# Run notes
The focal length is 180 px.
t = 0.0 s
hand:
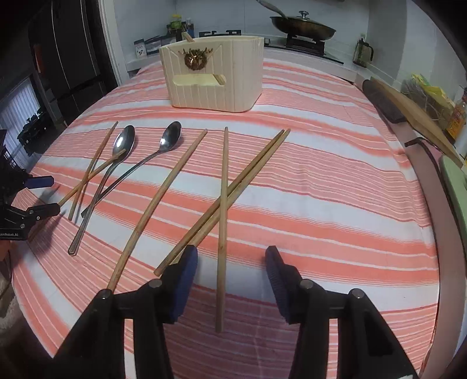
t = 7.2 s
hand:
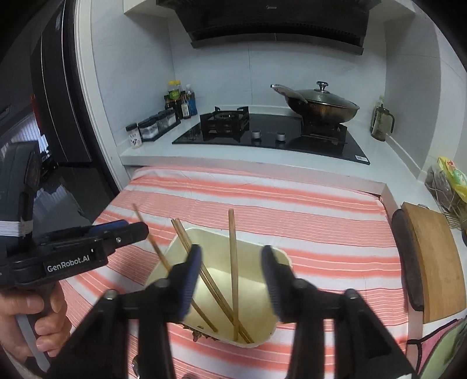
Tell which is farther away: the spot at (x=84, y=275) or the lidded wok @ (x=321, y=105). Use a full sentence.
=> Ranking the spot at (x=84, y=275) and the lidded wok @ (x=321, y=105) by depth, the farther comes out as the lidded wok @ (x=321, y=105).
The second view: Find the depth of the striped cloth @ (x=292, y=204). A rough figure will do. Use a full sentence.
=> The striped cloth @ (x=292, y=204) lies at roughly 17 inches from the camera.
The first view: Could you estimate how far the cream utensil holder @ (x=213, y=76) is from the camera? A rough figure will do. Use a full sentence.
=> The cream utensil holder @ (x=213, y=76) is at a depth of 9 inches.
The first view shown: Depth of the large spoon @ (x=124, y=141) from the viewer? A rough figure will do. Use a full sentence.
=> The large spoon @ (x=124, y=141) appears at a camera distance of 9 inches.
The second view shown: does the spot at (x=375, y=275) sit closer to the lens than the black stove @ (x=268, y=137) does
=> Yes
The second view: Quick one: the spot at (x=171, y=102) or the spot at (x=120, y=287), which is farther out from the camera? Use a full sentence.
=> Between the spot at (x=120, y=287) and the spot at (x=171, y=102), the one lying at greater depth is the spot at (x=171, y=102).
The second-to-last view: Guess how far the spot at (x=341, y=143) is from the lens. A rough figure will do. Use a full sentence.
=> The z-distance from the camera to the spot at (x=341, y=143) is 9 inches.
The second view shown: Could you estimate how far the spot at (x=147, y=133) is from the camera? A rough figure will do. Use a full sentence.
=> Along the camera's viewing axis, the spot at (x=147, y=133) is 28 inches out.
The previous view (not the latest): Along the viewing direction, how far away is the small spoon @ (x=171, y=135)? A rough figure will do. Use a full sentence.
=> Relative to the camera, the small spoon @ (x=171, y=135) sits at a depth of 9 inches.
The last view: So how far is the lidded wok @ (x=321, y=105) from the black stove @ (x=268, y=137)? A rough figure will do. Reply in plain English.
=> Straight-line distance, the lidded wok @ (x=321, y=105) to the black stove @ (x=268, y=137): 9 inches.
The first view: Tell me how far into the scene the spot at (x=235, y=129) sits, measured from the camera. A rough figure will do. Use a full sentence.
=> Seen from the camera, the spot at (x=235, y=129) lies at a depth of 9 inches.
